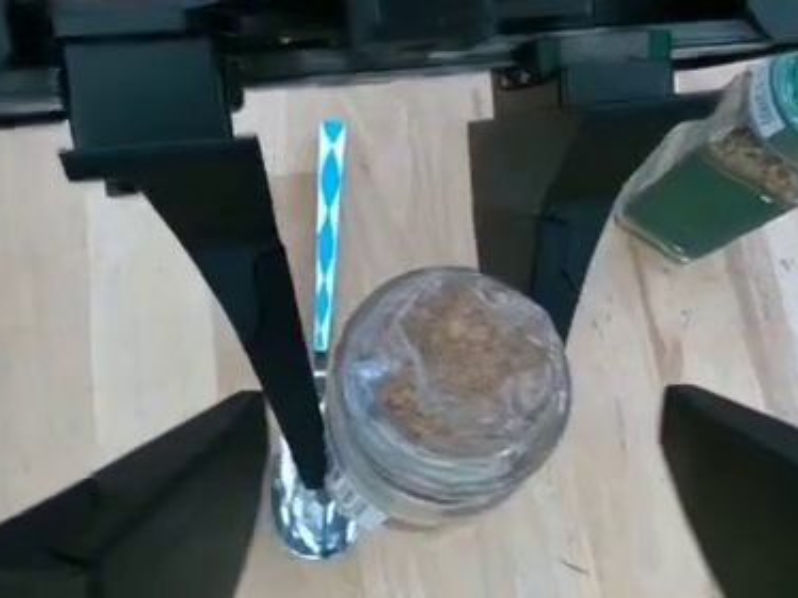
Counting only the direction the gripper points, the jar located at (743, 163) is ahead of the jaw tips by 0.147 m.
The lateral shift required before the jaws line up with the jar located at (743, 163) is 0.112 m right.
